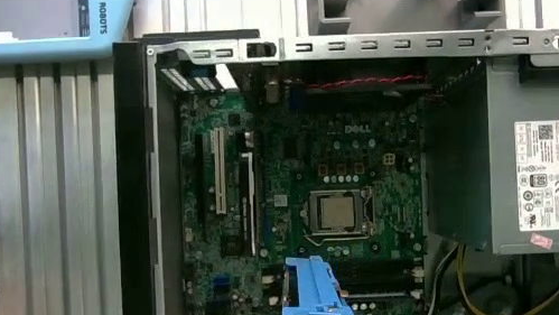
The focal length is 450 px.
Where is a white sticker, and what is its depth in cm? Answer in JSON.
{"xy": [543, 141], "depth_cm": 31.2}
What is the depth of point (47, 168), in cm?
46.9
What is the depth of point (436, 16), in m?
0.462
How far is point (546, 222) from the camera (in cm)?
31.2
